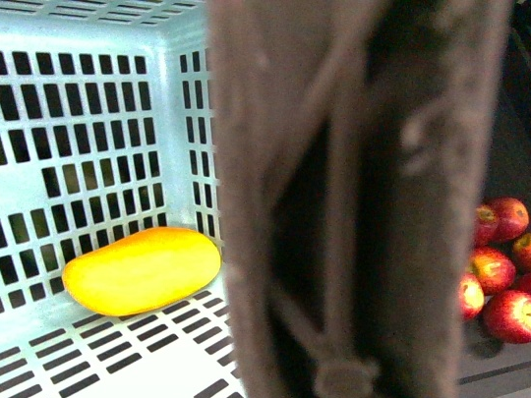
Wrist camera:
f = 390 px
The true width of the mango is 61 millimetres.
The mango appears at a camera distance of 292 millimetres.
The length of the mango is about 107 millimetres.
